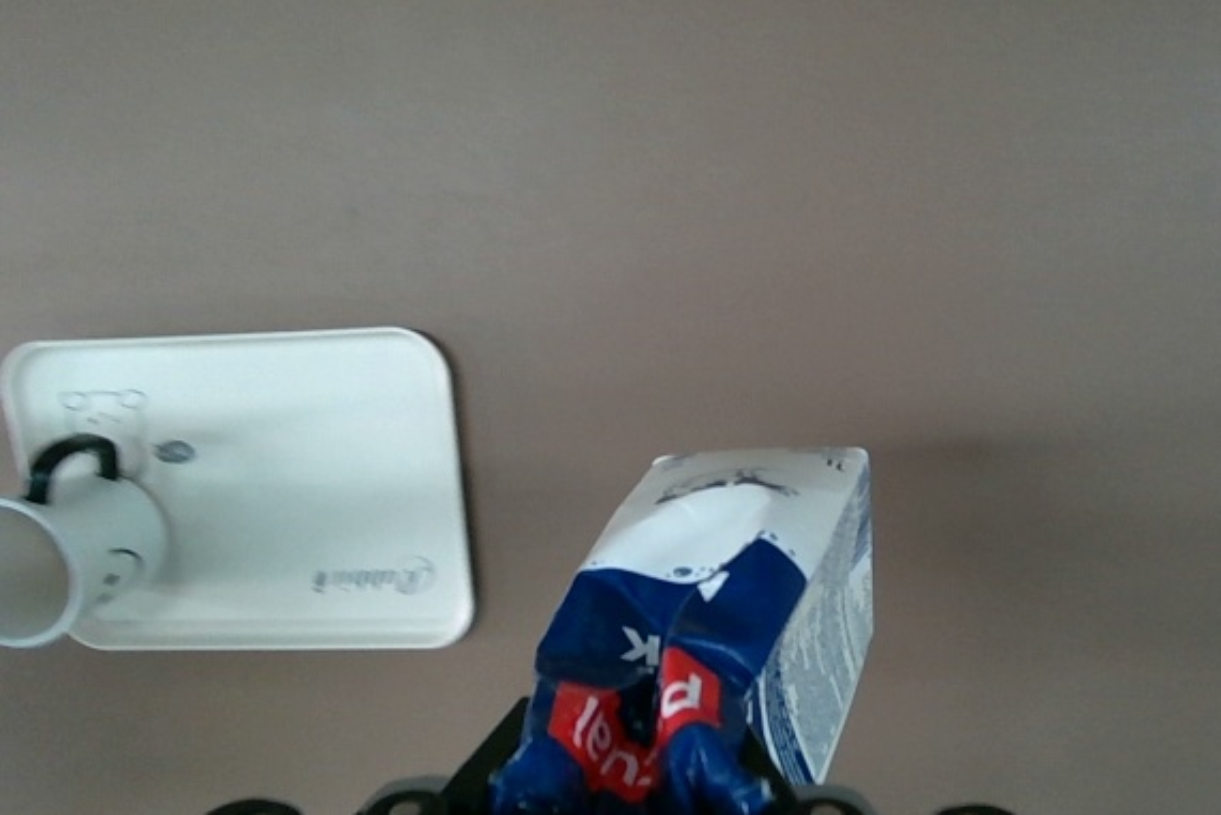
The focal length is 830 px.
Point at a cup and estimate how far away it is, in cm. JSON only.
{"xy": [82, 537], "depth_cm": 49.9}
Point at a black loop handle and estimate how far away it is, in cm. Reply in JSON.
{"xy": [78, 443], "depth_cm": 51.7}
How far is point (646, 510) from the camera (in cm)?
23.3
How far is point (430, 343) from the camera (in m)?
0.530
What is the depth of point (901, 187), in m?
0.494
